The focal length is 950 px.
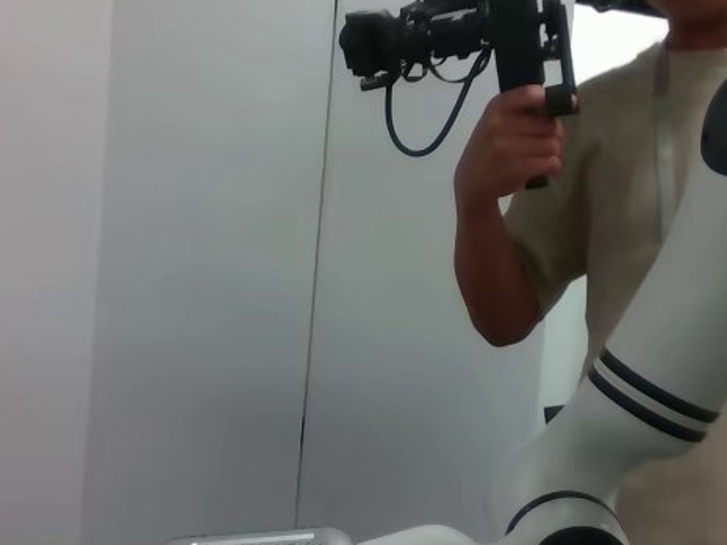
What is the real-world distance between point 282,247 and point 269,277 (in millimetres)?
49

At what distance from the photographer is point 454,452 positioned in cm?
152.7

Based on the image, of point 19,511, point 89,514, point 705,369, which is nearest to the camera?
point 705,369

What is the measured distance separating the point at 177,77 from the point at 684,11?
763 millimetres

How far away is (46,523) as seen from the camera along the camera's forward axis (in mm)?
781

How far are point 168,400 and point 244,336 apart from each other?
14.7cm

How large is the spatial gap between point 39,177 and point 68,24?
4.91 inches

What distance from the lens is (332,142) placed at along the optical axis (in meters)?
1.462

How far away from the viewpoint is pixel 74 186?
778 millimetres

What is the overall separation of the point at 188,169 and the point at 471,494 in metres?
0.682

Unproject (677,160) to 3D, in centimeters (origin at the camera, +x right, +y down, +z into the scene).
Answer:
(29.4, -10.5, 89.9)

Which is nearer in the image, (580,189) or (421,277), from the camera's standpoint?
(580,189)

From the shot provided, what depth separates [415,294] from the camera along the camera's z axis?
150.2 centimetres

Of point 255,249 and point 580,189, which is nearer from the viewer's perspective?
point 580,189

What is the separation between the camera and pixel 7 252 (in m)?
0.761

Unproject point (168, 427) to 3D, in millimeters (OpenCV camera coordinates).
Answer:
(-290, 230, 1410)

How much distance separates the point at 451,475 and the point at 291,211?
49.5 centimetres

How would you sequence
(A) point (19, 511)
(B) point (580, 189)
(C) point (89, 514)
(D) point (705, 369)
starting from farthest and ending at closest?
(C) point (89, 514) → (B) point (580, 189) → (A) point (19, 511) → (D) point (705, 369)

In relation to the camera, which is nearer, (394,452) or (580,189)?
(580,189)

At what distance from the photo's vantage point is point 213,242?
1.422 meters

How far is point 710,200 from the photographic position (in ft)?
1.670

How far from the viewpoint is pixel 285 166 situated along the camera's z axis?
1446 mm

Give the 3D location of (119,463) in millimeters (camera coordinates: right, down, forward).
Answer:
(-357, 280, 1395)
